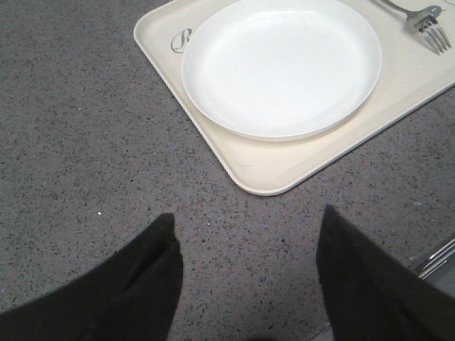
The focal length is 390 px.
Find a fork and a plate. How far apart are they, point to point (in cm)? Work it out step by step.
Fork: at (423, 20), depth ≈ 36.7 cm
Plate: at (282, 64), depth ≈ 37.6 cm
Difference in the image plane ≈ 13.7 cm
Depth difference = 37.6 − 36.7 = 0.9 cm
Distance = √(difference in the image plane² + depth difference²) = √(13.7² + 0.9²) = 13.7 cm
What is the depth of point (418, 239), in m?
0.28
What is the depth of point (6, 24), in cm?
47.1
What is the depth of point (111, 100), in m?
0.38
